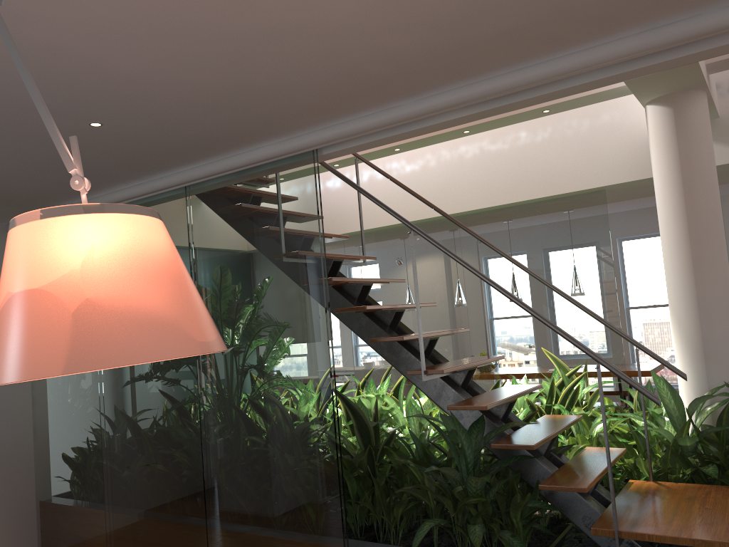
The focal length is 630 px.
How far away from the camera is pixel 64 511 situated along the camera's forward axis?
4.23 meters

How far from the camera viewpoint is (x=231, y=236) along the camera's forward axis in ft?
11.0

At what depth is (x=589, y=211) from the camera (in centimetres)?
474

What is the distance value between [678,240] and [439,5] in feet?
7.68

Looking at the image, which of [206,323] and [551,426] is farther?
[551,426]

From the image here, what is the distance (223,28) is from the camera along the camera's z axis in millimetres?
1902

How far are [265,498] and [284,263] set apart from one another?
46.9 inches

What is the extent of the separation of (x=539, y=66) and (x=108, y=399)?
10.3ft

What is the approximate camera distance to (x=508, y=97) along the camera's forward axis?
2.58 meters

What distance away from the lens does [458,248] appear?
534cm

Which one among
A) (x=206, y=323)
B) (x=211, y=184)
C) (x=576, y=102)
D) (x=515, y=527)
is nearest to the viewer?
(x=206, y=323)

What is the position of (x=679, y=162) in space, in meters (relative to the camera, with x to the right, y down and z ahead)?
(1.76, -0.62, 3.53)

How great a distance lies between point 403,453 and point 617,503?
3.58ft

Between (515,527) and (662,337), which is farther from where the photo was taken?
(662,337)

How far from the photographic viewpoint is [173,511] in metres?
3.57

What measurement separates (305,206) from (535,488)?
168 centimetres

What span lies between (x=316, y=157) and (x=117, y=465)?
2.29m

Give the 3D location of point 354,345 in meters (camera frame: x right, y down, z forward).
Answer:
(-0.09, 0.67, 5.90)

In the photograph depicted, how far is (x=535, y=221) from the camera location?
497 centimetres

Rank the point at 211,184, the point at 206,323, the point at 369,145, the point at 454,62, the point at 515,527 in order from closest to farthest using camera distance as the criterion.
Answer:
1. the point at 206,323
2. the point at 454,62
3. the point at 515,527
4. the point at 369,145
5. the point at 211,184

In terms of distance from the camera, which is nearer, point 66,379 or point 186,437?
point 186,437

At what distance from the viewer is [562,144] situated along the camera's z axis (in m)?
4.72

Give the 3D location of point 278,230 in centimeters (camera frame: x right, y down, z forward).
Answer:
(-44, -22, 318)
